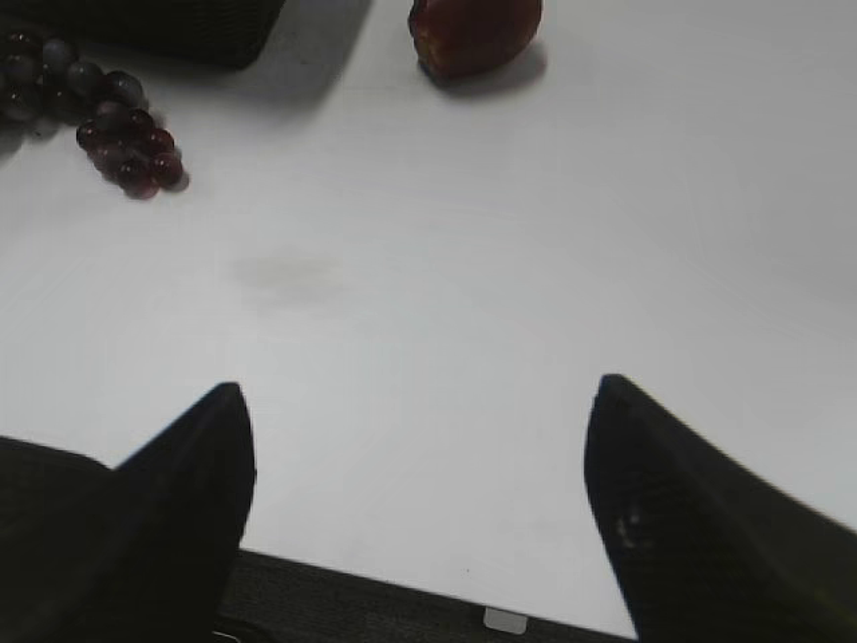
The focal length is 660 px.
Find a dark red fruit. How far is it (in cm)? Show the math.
Position in the image: (462, 36)
Edges: (414, 40), (529, 40)
Size in pixels = 529 - 414 = 115 px
Actual size ≈ 7.3 cm
Distance from the camera = focal length × actual size / size in pixels = 660 × 7.3 / 115 = 41.9 cm
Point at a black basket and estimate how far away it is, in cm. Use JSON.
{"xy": [221, 32], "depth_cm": 39.4}
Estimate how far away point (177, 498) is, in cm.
8.6
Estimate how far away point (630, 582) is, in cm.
10.4
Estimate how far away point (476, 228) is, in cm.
38.8
